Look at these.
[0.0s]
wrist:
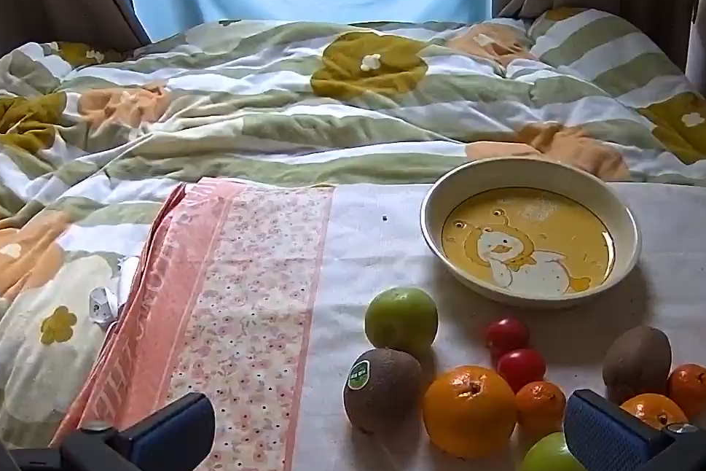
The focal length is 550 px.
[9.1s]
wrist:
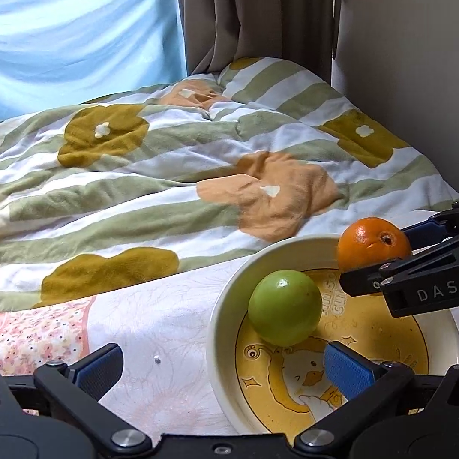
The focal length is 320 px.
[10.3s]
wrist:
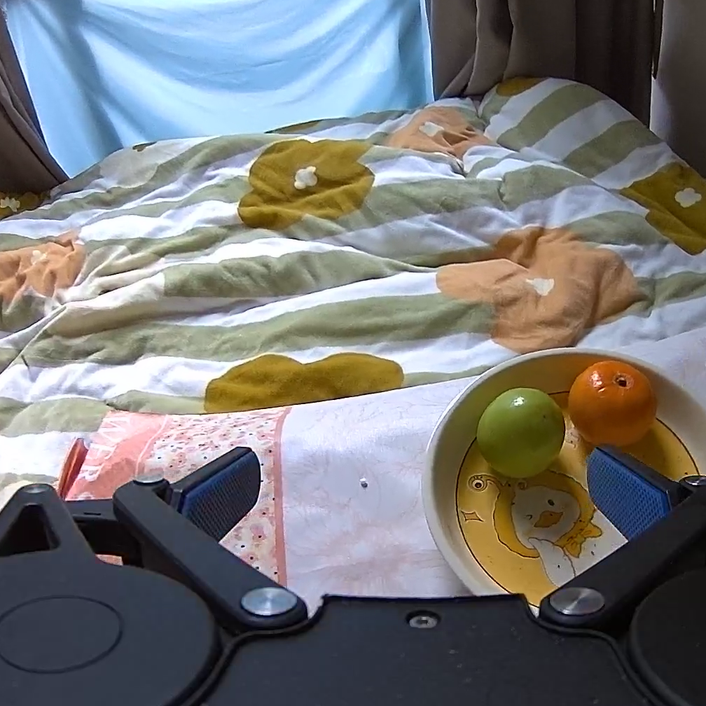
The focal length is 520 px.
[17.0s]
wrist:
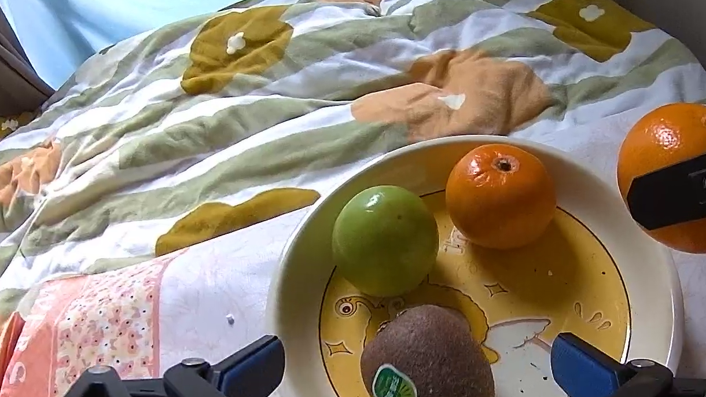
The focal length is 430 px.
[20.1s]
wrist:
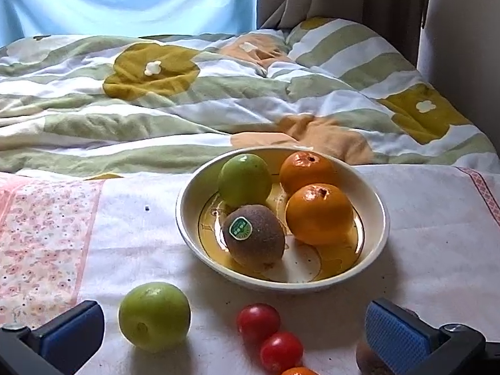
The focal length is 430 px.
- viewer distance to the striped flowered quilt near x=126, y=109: 937mm
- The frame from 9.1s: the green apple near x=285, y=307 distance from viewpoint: 211mm
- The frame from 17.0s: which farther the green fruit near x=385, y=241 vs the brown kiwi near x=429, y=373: The green fruit
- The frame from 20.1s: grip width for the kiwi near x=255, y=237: 50mm
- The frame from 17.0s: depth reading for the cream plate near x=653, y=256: 194mm
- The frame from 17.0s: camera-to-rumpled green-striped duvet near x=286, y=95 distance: 683mm
